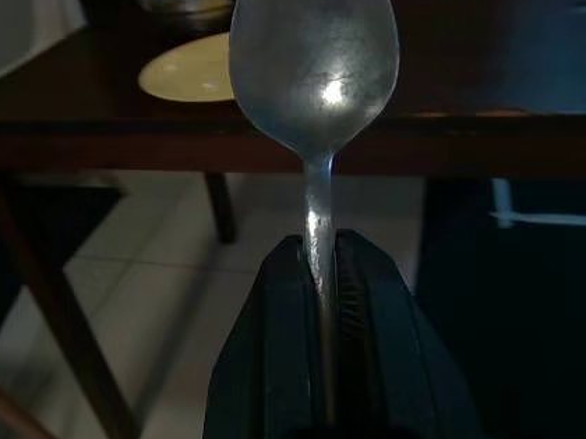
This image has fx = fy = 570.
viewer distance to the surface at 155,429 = 102.0 cm
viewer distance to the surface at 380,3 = 12.2 cm
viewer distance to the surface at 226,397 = 7.3 cm
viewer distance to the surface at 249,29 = 12.4 cm
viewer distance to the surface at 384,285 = 8.7 cm
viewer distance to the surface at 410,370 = 7.5 cm
